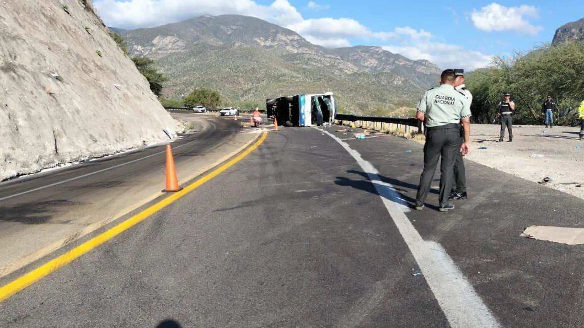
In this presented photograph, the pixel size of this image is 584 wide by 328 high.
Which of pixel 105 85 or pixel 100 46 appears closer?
pixel 105 85

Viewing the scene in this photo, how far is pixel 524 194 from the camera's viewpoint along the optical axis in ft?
21.6

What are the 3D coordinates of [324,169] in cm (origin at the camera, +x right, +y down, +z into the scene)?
(77, 13, 999)

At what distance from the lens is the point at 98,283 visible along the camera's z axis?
364 cm

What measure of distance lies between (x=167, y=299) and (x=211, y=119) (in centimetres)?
5095

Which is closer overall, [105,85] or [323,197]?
[323,197]

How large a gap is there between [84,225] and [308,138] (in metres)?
15.7

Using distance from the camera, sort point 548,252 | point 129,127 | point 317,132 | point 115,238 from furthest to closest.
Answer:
point 317,132 > point 129,127 > point 115,238 > point 548,252

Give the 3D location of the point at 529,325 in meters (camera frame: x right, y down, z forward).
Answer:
(1.53, 1.04, 2.73)

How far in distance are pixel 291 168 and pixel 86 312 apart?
7.54 metres

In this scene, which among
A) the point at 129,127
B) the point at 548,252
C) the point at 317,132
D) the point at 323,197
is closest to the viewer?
the point at 548,252

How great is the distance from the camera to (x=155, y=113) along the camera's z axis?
2788 centimetres

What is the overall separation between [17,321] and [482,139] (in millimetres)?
17390

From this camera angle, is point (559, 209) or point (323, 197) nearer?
point (559, 209)

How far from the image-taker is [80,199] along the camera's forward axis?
7539 millimetres

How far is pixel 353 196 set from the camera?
687 cm

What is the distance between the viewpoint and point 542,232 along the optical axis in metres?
4.59

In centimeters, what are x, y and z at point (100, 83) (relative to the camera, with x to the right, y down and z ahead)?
(-1023, -431, 2255)

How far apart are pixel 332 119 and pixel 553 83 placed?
15818 millimetres

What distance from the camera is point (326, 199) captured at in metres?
6.73

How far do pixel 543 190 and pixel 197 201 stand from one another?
562cm

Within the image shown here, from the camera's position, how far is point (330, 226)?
516cm

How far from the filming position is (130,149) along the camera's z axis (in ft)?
64.1
